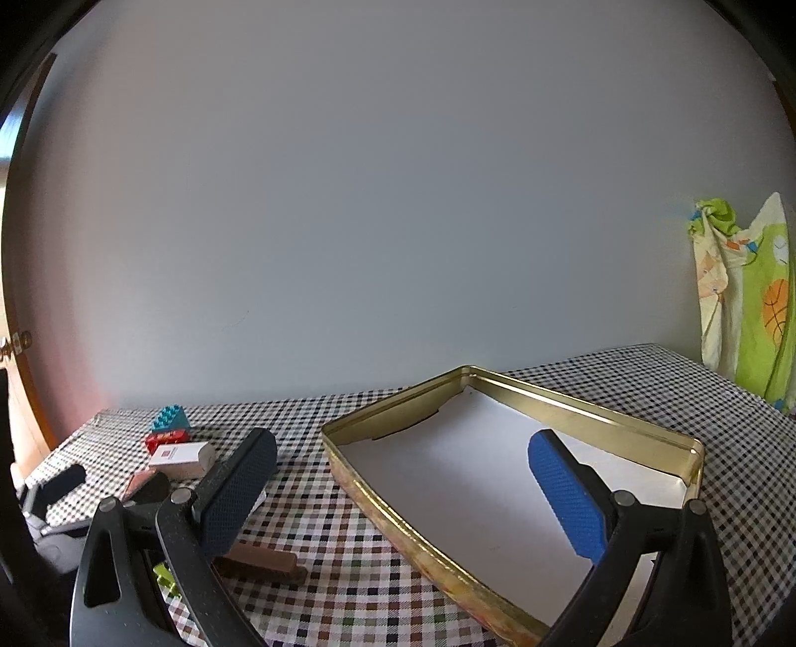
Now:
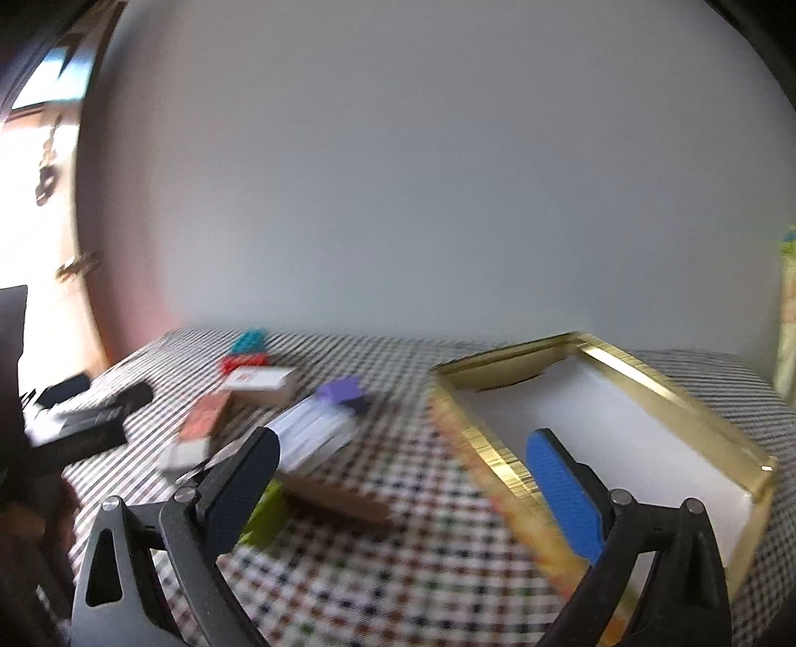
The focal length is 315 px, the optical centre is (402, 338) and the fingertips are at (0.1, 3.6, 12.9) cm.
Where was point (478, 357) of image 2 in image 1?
[370, 407]
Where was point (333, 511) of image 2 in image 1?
[255, 566]
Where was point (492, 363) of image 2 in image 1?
[384, 410]
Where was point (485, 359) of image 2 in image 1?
[377, 408]
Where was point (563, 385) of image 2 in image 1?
[461, 418]
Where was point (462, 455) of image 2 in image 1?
[359, 503]
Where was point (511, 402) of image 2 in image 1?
[408, 445]
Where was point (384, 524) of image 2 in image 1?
[300, 573]
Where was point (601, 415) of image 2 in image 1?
[503, 440]
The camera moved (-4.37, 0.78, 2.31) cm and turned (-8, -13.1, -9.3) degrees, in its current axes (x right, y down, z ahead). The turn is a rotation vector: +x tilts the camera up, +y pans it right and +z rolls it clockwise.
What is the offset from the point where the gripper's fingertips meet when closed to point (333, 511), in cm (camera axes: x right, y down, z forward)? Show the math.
In image 1: (255, 566)
Lens distortion: too large to triangulate
Depth ≈ 18.5 cm
Right of the camera ≈ -4.6 cm
Down from the camera ≈ 11.6 cm
Offset = (right, down, depth) − fingertips = (-4.6, 11.6, 18.5) − (0.1, 3.6, 12.9) = (-4.7, 8.0, 5.6) cm
Between the fingers? no
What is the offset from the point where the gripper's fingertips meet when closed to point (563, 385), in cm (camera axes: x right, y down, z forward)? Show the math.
In image 1: (461, 418)
Lens distortion: too large to triangulate
Depth ≈ 30.0 cm
Right of the camera ≈ 17.1 cm
Down from the camera ≈ 5.0 cm
Offset = (right, down, depth) − fingertips = (17.1, 5.0, 30.0) − (0.1, 3.6, 12.9) = (17.0, 1.4, 17.1) cm
Between the fingers? no
